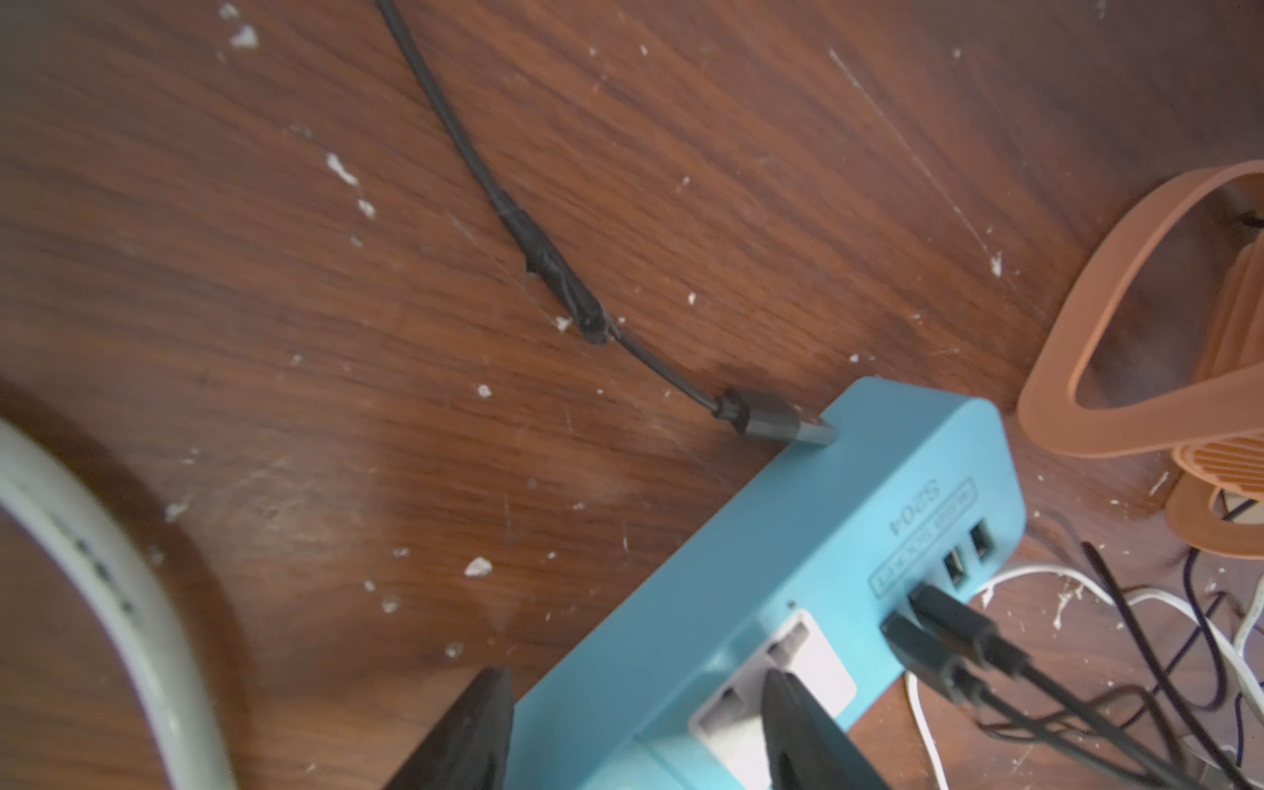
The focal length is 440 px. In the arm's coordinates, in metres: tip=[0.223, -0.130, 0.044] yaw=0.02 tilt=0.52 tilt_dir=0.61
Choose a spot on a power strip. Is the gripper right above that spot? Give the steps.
Power strip: pixel (893, 508)
Where the gripper would land: (631, 662)
Error right in the image: about 0.059 m
Error up in the image: about 0.029 m
Image right, in the arm's axes = (cos(yaw), sin(yaw)) = (cos(0.02), sin(0.02)) = (1.000, 0.020)
Image up, in the arm's axes = (-sin(yaw), cos(yaw)) = (-0.020, 1.000)
Move = error right * image right + error up * image up = 0.059 * (1.000, 0.020) + 0.029 * (-0.020, 1.000) = (0.058, 0.030) m
Target = tip + move = (0.223, -0.130) + (0.058, 0.030) = (0.281, -0.100) m
Length of the move = sqrt(0.058^2 + 0.030^2) = 0.065 m
Lined up (within 0.02 m)? 0.065 >= 0.02, so no
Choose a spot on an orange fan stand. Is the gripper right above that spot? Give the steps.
Orange fan stand: pixel (1090, 432)
Where the gripper would land: (631, 662)
Error right in the image: about 0.146 m
Error up in the image: about 0.036 m
Image right, in the arm's axes = (cos(yaw), sin(yaw)) = (cos(0.02), sin(0.02)) = (1.000, 0.020)
Image up, in the arm's axes = (-sin(yaw), cos(yaw)) = (-0.020, 1.000)
Move = error right * image right + error up * image up = 0.146 * (1.000, 0.020) + 0.036 * (-0.020, 1.000) = (0.145, 0.039) m
Target = tip + move = (0.223, -0.130) + (0.145, 0.039) = (0.368, -0.091) m
Length of the move = sqrt(0.145^2 + 0.039^2) = 0.150 m
Lined up (within 0.02 m)? 0.150 >= 0.02, so no
